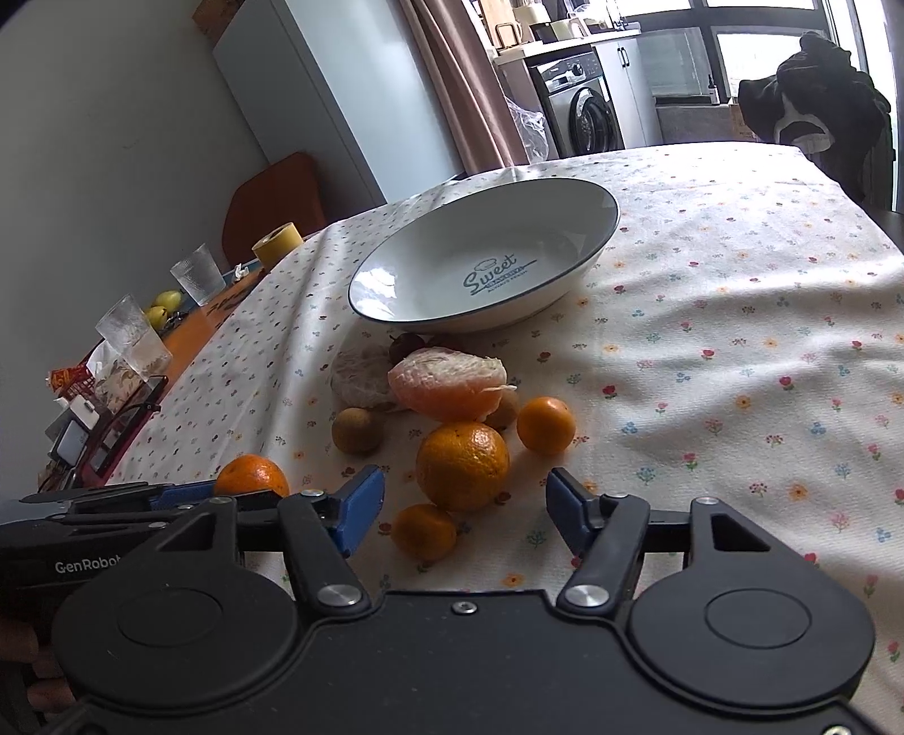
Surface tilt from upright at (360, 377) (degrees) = 71
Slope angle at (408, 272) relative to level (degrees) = 34
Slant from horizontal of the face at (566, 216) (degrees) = 36
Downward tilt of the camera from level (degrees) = 36
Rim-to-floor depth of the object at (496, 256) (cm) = 3.3
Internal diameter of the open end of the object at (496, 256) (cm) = 19.7
